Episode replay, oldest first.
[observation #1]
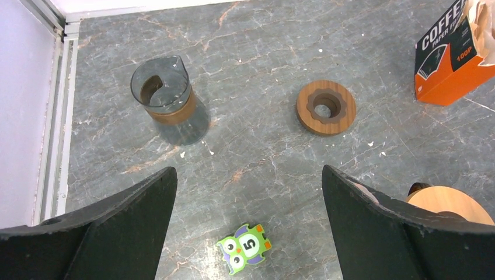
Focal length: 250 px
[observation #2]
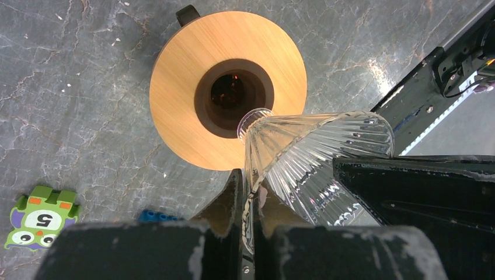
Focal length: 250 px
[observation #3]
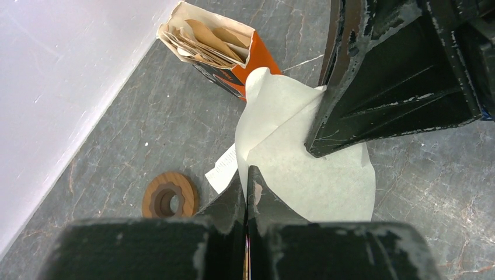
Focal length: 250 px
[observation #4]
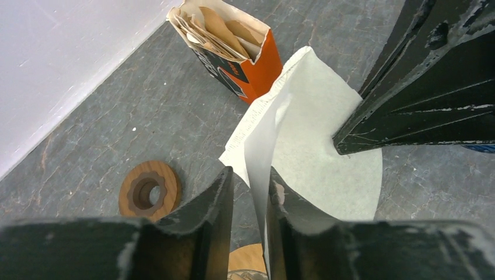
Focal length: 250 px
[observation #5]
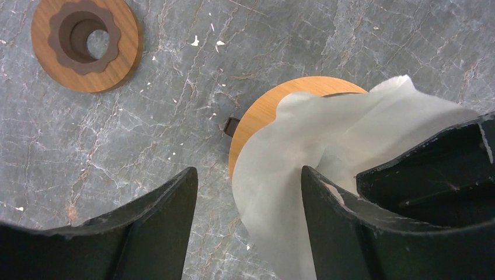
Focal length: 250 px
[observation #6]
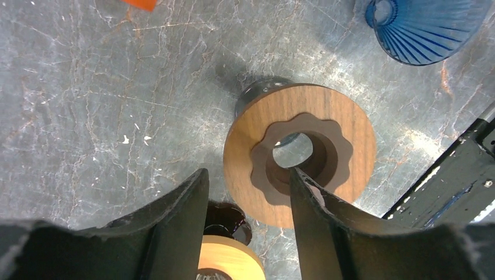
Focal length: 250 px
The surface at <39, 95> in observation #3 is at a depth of 45.8 cm.
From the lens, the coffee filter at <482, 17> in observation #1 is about 37.2 cm away.
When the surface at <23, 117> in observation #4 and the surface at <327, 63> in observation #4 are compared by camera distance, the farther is the surface at <23, 117> in observation #4.
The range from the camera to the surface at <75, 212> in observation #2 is 26.7 cm.
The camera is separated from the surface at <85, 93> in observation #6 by 27.2 cm.
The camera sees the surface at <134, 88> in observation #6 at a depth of 27.4 cm.
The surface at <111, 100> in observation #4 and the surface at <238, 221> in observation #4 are 34.4 cm apart.
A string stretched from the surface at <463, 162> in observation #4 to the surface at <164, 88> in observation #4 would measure 45.2 cm.
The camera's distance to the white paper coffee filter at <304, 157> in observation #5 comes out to 15.3 cm.
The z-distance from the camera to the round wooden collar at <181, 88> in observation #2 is 16.9 cm.
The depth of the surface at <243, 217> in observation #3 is 8.3 cm.
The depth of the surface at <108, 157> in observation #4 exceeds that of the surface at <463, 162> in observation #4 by 15.2 cm.
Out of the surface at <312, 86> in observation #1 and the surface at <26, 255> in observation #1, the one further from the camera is the surface at <312, 86> in observation #1.
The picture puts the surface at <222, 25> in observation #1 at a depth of 50.4 cm.
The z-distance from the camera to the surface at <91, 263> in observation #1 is 7.0 cm.
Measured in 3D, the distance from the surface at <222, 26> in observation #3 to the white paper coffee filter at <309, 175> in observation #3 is 23.1 cm.
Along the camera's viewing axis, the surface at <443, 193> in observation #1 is 30.3 cm out.
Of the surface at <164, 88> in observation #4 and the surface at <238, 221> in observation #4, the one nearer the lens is the surface at <238, 221> in observation #4.
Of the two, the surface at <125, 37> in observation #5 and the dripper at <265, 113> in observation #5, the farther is the surface at <125, 37> in observation #5.
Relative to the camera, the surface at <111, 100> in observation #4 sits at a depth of 48.4 cm.
